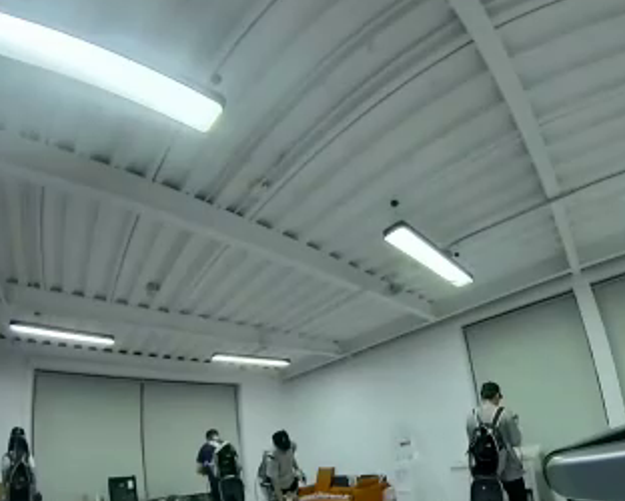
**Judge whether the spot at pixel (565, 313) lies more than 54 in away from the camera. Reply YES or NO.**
YES

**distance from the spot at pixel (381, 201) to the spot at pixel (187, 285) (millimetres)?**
Estimated: 2156 mm.

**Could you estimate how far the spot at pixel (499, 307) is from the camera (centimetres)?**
The spot at pixel (499, 307) sits about 332.0 cm away.

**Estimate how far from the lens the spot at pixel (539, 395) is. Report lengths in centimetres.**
248.7 cm, roughly.

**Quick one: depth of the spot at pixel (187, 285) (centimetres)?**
The depth is 331.1 cm.

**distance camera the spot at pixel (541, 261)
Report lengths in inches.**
Roughly 115.5 in.

